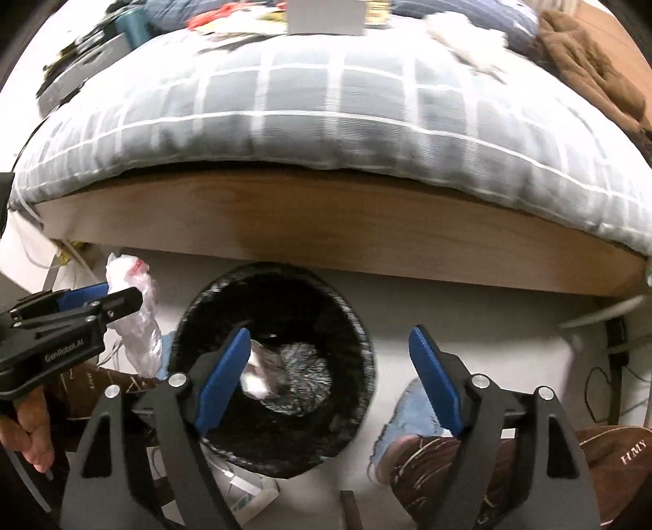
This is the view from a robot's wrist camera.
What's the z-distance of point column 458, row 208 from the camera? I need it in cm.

20.3

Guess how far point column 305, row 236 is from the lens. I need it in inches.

11.0

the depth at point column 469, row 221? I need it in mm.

216

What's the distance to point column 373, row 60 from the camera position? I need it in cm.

12.6

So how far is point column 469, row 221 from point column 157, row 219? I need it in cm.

37.1

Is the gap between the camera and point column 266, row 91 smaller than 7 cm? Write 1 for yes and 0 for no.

0

